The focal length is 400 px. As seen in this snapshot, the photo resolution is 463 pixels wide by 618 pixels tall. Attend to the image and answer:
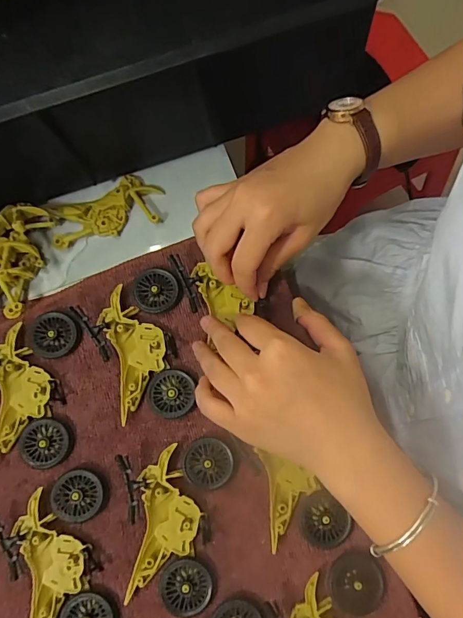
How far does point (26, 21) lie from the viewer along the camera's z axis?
0.424 m

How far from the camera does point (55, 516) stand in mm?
293

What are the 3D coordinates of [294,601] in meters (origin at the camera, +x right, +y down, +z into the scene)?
(0.044, 0.204, 0.263)

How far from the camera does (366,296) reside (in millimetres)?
384

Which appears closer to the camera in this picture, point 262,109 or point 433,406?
point 433,406

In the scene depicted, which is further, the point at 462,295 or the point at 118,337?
the point at 118,337

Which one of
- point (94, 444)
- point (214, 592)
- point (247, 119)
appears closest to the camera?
point (214, 592)

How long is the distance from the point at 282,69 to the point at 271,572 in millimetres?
358

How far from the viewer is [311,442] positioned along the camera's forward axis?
23.0cm

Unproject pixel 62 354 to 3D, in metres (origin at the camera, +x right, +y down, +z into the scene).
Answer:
(-0.131, 0.037, 0.328)

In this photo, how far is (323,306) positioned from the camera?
0.413 meters

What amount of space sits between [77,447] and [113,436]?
2.7cm

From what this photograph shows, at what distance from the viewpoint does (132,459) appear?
11.98 inches

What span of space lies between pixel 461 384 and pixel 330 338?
85 mm

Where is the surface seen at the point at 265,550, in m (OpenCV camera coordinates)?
(0.024, 0.173, 0.275)

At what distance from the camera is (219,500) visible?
0.289 metres

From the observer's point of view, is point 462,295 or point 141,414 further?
point 141,414

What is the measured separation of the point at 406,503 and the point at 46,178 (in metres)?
0.360

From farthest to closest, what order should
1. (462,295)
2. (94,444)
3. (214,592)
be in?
(94,444)
(214,592)
(462,295)

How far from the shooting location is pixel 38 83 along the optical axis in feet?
1.349

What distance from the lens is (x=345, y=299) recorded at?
1.307 ft

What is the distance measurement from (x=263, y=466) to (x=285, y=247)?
0.159 m

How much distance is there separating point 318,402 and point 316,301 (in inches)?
8.10
